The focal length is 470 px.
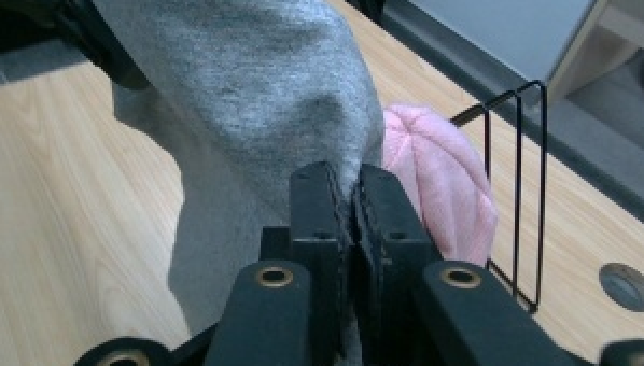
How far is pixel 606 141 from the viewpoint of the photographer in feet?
4.874

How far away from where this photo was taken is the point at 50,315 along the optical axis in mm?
355

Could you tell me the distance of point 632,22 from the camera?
1263 millimetres

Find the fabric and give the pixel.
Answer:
(244, 52)

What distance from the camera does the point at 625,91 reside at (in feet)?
5.489

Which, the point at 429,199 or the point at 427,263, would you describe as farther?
the point at 429,199

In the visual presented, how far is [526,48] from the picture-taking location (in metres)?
1.499

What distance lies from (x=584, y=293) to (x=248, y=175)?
0.399m

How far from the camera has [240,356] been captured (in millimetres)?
54

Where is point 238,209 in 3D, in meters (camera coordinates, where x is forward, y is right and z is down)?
(0.158, -0.029, 0.009)

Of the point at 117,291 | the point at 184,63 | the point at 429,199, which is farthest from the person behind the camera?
the point at 117,291

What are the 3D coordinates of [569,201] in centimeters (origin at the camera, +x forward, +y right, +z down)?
(49.8, 25.7, 1.9)

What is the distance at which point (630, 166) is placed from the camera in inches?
56.02

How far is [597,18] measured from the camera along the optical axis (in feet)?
4.340

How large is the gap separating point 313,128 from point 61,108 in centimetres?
48.5

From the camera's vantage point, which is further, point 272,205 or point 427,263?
point 272,205

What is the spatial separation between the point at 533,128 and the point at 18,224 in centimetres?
144.7

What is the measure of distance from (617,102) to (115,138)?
5.536ft
